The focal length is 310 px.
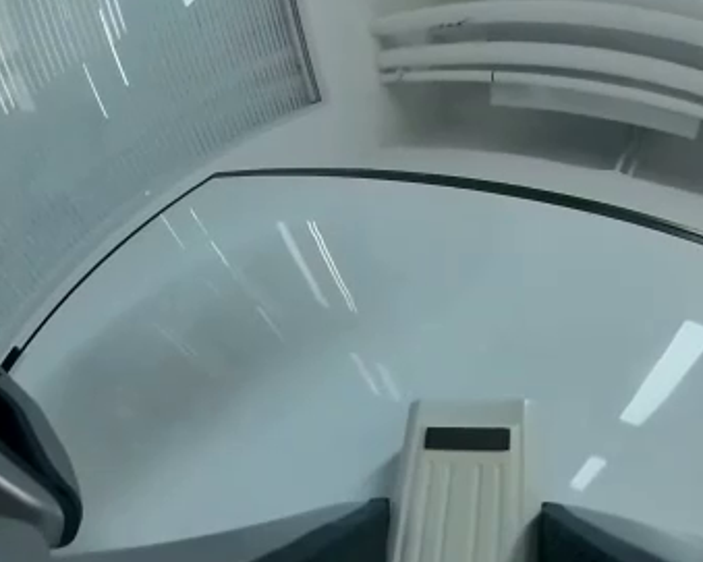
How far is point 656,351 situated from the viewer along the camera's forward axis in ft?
0.387

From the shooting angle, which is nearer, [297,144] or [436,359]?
[436,359]

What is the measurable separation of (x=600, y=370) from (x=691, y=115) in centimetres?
121.0

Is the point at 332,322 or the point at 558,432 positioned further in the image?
the point at 332,322

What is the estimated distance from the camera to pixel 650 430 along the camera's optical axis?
91 millimetres

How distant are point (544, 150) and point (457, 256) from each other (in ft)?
4.081

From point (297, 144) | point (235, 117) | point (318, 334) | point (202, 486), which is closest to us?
point (202, 486)

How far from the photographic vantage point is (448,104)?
1.734m

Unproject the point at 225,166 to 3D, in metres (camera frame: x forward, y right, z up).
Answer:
(1.171, -0.461, 0.409)

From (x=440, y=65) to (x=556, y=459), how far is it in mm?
1541

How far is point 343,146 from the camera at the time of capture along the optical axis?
145.0cm

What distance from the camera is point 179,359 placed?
267 millimetres

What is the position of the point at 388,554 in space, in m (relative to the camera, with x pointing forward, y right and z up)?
(0.078, 0.006, -0.086)

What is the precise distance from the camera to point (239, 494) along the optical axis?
0.153 m

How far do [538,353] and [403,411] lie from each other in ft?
0.274

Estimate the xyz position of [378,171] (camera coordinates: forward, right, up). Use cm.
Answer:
(43.6, 3.2, 15.0)

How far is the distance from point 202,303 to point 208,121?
3.372 feet

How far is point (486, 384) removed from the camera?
0.148m

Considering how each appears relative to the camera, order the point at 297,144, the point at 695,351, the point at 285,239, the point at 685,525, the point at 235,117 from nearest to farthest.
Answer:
the point at 685,525 < the point at 695,351 < the point at 285,239 < the point at 235,117 < the point at 297,144

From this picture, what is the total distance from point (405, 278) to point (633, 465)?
0.193 metres

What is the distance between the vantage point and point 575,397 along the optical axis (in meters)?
0.122

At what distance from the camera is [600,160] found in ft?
3.146

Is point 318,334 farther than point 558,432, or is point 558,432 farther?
point 318,334
